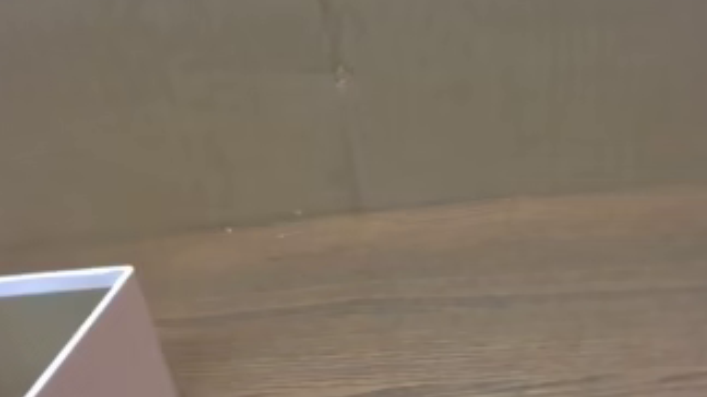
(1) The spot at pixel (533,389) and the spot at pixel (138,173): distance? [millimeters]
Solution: About 424 mm, straight-line.
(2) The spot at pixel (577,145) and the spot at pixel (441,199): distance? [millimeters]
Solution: About 123 mm, straight-line.
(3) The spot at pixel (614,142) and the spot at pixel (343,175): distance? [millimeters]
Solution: About 230 mm, straight-line.
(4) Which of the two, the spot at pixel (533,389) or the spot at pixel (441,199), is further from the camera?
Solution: My answer is the spot at pixel (441,199).
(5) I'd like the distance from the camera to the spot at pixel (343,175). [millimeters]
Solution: Its depth is about 630 mm.
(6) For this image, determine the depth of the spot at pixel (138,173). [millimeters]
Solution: The camera is 659 mm from the spot at pixel (138,173).
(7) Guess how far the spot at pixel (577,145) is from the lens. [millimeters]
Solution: Roughly 588 mm.
